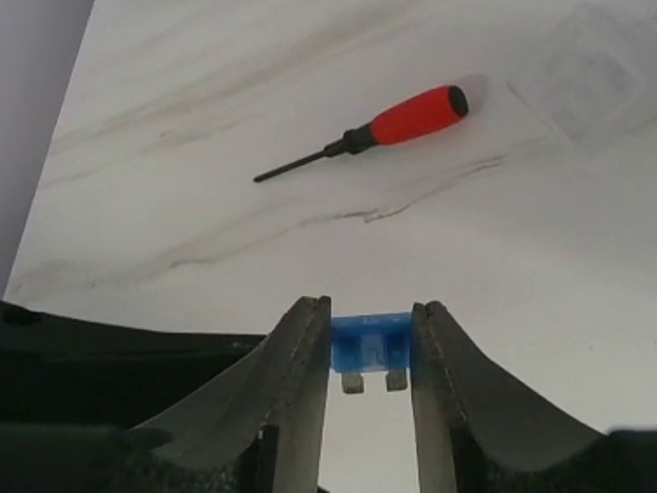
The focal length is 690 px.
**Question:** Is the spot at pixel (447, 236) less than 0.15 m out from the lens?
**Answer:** No

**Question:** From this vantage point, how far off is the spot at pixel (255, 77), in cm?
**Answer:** 49.6 cm, roughly.

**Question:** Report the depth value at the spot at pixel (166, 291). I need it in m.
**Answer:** Maybe 0.521 m.

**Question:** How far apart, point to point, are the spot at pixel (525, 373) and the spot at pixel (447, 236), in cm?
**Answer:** About 8.7 cm.

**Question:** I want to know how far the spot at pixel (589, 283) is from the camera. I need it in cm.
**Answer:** Roughly 32.5 cm.

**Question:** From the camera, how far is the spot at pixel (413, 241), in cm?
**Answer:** Depth: 39.1 cm.

